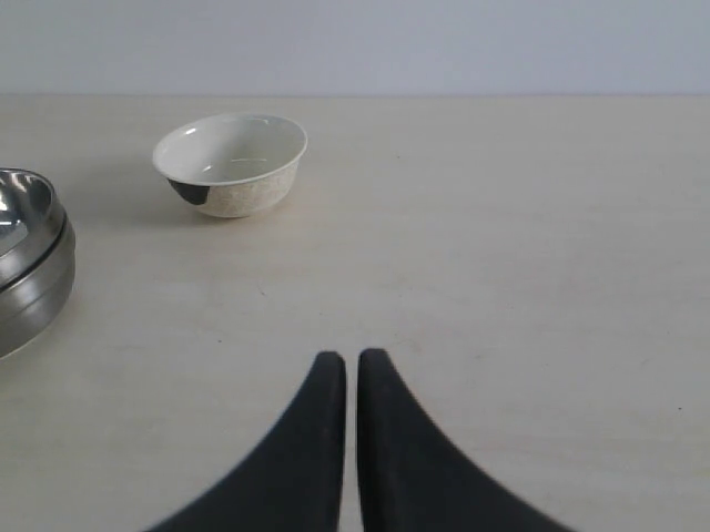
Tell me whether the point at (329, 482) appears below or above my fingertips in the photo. In the photo, the point at (329, 482) is below the fingertips.
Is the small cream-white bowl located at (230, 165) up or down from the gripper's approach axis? It's down.
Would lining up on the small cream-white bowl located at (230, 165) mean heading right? no
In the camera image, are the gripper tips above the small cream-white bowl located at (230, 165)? No.
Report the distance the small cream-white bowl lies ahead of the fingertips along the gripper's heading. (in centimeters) 39.7 centimeters in the pointing direction.
